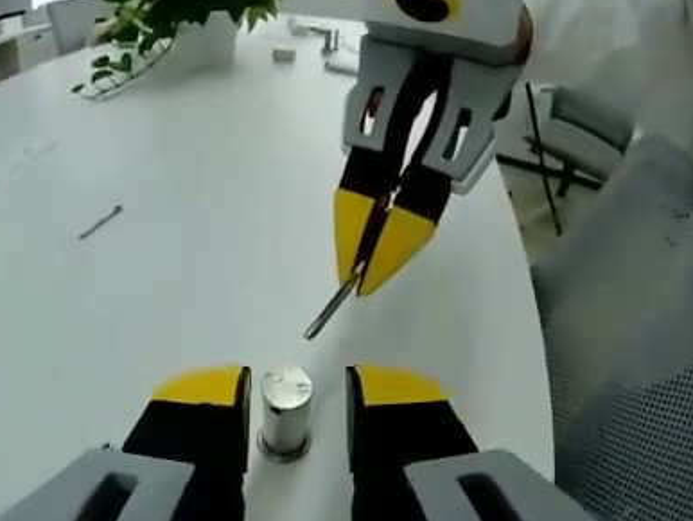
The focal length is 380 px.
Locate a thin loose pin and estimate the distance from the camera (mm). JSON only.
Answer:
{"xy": [101, 223], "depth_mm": 284}

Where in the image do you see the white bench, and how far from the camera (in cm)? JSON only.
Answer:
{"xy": [54, 304], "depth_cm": 21.1}

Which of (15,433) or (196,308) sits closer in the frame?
(15,433)

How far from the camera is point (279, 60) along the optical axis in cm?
77.9

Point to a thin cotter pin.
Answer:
(331, 308)

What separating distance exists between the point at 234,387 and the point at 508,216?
352mm

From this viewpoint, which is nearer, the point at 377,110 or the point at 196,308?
the point at 377,110

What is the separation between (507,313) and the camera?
0.27 metres

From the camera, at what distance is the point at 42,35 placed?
179.6 centimetres

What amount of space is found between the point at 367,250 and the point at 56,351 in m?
0.20

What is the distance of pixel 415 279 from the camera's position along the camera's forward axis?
0.949 feet

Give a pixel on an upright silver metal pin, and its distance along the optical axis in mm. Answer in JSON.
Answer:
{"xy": [286, 415], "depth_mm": 138}

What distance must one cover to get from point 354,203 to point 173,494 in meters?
0.15

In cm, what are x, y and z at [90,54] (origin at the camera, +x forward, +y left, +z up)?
(82.3, 75.7, 59.7)

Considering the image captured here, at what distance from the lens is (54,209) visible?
0.29 meters

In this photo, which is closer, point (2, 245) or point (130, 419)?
point (130, 419)

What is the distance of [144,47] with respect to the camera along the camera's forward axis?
53.2 cm

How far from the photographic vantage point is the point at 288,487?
164 mm

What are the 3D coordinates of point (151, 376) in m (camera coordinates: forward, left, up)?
(0.195, 0.110, -0.072)

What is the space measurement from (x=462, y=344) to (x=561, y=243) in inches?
5.36

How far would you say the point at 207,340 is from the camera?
0.22 m
